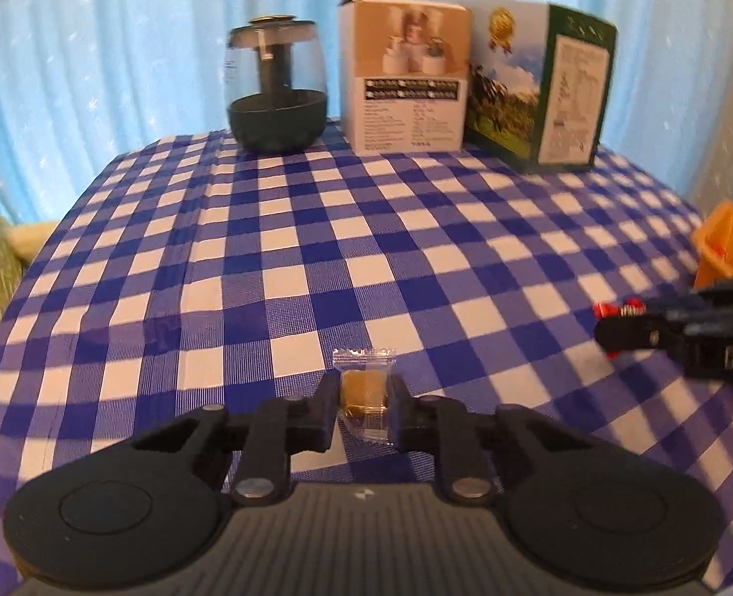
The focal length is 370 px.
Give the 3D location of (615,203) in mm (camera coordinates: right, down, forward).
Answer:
(282, -106, 341)

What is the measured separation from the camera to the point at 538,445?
0.072 metres

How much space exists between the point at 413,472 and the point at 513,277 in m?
0.157

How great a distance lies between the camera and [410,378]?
7.50 inches

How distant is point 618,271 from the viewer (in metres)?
0.259

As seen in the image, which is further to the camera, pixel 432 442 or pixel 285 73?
pixel 285 73

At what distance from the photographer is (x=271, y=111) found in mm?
364

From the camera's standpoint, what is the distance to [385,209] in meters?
0.309

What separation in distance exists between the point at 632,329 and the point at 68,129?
3.465 ft

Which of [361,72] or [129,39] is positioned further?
[129,39]

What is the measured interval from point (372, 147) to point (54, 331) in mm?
368

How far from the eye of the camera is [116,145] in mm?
656

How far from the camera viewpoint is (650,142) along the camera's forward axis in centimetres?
63.1

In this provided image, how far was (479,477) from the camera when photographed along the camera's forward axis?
0.205ft

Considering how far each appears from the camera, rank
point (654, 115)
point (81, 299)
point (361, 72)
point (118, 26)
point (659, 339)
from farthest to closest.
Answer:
point (654, 115) → point (118, 26) → point (361, 72) → point (81, 299) → point (659, 339)

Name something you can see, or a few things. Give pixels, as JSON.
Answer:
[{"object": "red candy", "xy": [615, 310]}, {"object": "clear-wrapped tan candy", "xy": [364, 391]}]

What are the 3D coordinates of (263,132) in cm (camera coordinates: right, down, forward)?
(-11.7, -18.8, 38.2)

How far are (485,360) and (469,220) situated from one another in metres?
0.143
